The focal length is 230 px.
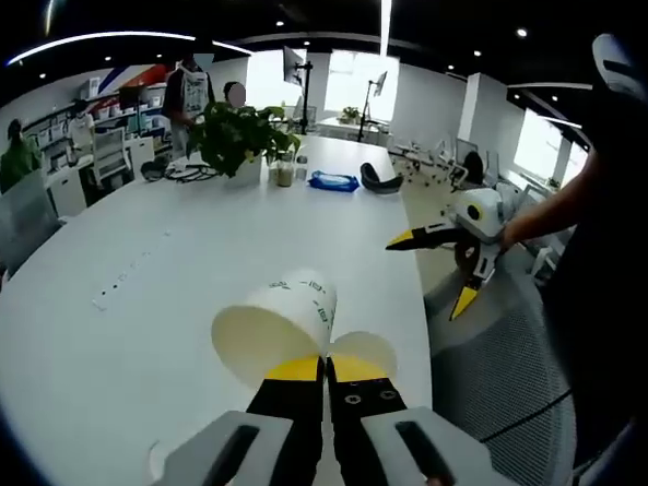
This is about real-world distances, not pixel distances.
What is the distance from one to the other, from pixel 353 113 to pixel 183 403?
4.422 metres

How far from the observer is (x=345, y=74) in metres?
4.383

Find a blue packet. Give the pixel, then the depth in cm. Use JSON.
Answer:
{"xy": [333, 181], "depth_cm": 79.2}

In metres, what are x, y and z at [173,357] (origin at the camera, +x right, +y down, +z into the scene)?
(-0.215, 0.163, 0.247)

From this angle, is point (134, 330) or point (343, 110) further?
point (343, 110)

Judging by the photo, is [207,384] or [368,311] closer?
[207,384]

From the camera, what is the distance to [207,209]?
0.602m

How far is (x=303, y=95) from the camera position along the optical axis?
1.954 meters

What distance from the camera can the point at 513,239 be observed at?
293 mm

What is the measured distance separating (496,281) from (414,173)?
4.186 metres

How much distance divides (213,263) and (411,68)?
19.030ft

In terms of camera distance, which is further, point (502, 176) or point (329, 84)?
point (329, 84)

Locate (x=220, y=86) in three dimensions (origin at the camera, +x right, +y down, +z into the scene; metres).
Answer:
(-2.758, -4.183, 4.666)

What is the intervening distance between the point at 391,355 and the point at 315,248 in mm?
329

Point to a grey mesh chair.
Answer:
[486,367]

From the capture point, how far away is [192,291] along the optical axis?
0.356m

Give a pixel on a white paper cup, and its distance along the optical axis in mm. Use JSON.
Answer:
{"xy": [279, 326], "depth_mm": 101}

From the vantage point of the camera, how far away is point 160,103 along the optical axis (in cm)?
353.3

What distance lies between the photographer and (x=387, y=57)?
12.848ft

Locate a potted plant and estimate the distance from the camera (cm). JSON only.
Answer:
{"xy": [240, 138], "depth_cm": 59.1}

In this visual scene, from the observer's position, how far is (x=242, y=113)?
61.8cm
